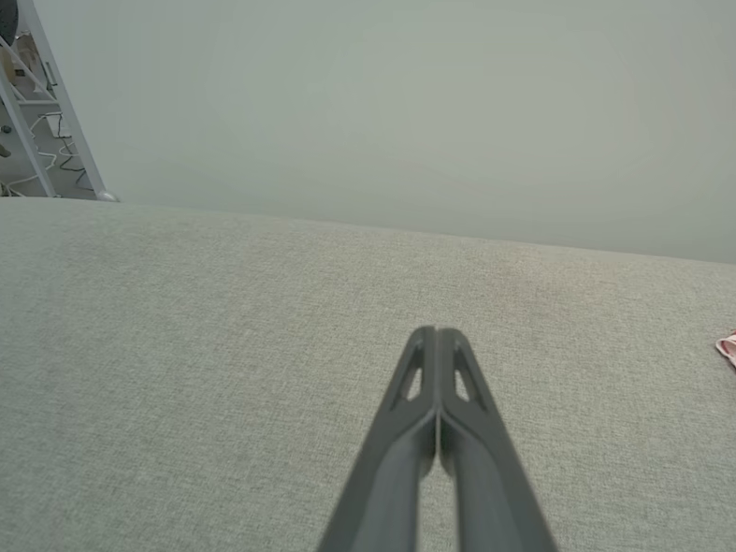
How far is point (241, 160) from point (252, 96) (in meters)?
0.104

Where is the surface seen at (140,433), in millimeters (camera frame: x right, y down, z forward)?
(-126, 88, 266)

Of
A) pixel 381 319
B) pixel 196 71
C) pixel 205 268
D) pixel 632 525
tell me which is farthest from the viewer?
pixel 196 71

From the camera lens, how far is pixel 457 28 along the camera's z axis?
1.765 feet

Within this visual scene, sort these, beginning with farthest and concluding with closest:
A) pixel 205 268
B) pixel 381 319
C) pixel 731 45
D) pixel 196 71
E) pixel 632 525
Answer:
pixel 196 71 > pixel 731 45 > pixel 205 268 > pixel 381 319 > pixel 632 525

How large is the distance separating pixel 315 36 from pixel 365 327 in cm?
43.9

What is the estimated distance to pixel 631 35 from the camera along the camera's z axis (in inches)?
18.91

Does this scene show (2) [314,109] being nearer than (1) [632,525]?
No

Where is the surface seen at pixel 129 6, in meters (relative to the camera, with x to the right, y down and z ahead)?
(-0.321, -0.365, 0.665)

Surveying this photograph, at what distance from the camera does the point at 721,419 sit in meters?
0.246

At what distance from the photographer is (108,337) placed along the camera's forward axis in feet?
1.097

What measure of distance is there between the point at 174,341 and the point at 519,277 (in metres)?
0.271

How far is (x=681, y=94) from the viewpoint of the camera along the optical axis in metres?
0.492

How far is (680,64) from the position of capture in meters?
0.478

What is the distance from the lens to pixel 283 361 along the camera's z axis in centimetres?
30.4

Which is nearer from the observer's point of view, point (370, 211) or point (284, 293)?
point (284, 293)

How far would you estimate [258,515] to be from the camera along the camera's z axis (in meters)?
0.222

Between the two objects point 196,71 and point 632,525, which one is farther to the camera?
point 196,71

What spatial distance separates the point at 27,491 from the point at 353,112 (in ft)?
1.763

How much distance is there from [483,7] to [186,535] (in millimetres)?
562

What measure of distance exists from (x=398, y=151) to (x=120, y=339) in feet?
1.428

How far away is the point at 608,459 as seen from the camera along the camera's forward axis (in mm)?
230

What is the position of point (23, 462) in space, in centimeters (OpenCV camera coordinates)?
(-18.4, 10.0, 25.7)
